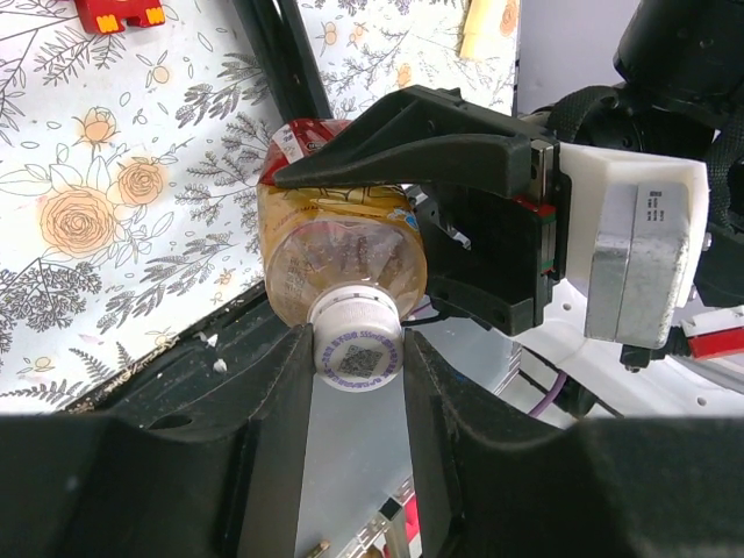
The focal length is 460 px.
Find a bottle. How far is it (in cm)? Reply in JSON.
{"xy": [342, 249], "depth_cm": 17.1}
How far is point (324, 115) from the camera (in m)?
0.318
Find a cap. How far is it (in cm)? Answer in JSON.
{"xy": [355, 319], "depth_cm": 14.0}
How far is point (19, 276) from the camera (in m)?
0.250
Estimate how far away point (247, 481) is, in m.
0.062
